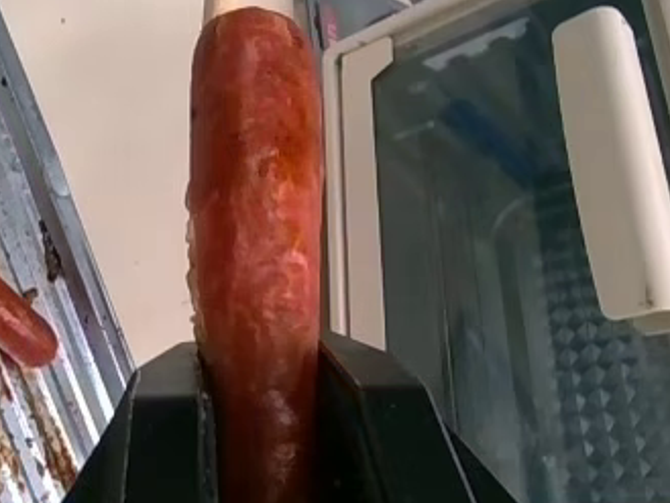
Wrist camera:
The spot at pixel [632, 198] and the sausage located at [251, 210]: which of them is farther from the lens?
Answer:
the spot at pixel [632, 198]
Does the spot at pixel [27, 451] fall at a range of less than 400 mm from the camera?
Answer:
yes
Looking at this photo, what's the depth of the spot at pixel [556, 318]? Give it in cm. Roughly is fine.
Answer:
roughly 33 cm
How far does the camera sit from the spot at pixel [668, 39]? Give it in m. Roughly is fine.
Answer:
roughly 0.35 m
